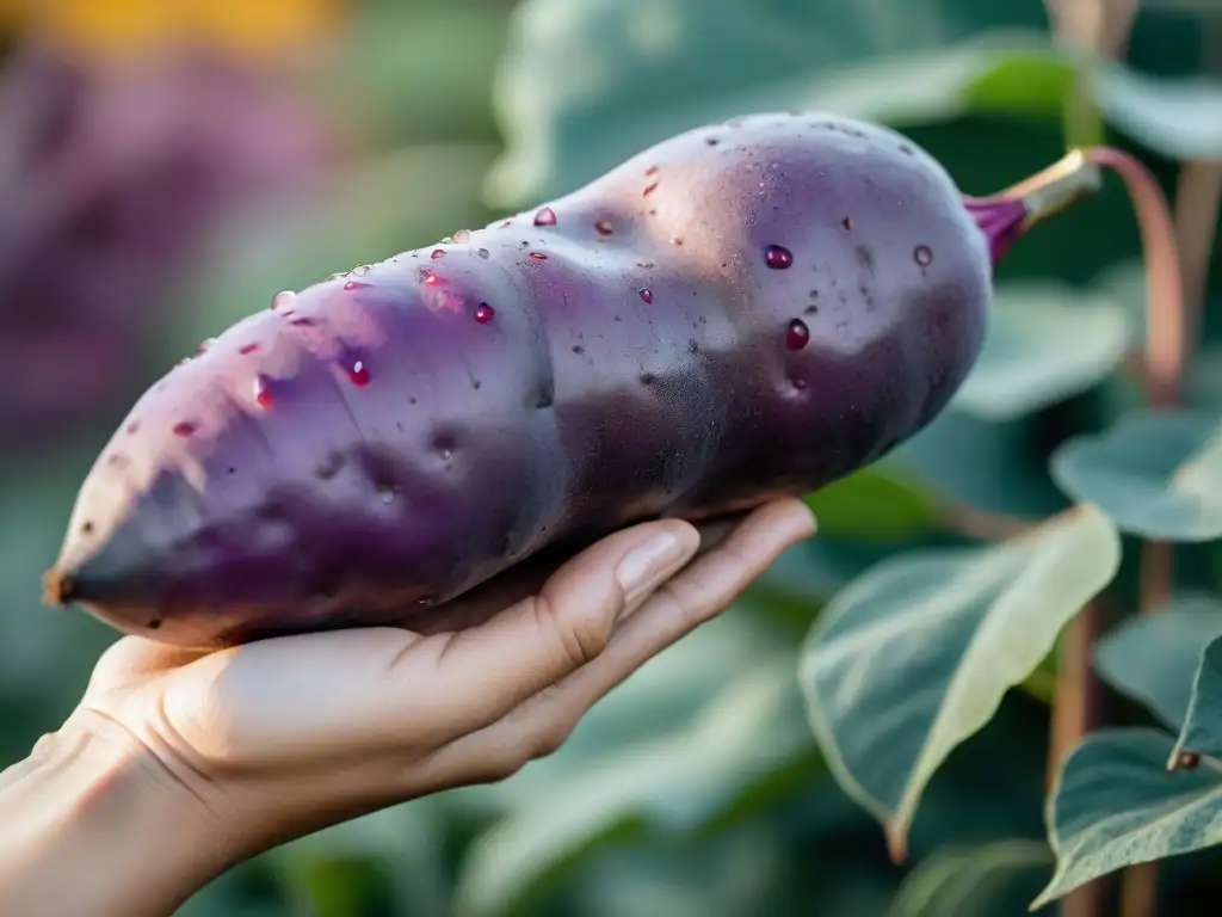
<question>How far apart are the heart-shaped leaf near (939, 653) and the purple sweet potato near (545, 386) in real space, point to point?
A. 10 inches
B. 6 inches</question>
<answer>B. 6 inches</answer>
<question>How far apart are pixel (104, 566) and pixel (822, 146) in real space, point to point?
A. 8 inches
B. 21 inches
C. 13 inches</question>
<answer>A. 8 inches</answer>
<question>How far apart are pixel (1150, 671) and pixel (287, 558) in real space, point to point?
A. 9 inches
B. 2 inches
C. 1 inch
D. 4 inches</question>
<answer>A. 9 inches</answer>
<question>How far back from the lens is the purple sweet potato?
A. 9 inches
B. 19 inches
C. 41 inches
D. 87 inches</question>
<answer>B. 19 inches</answer>
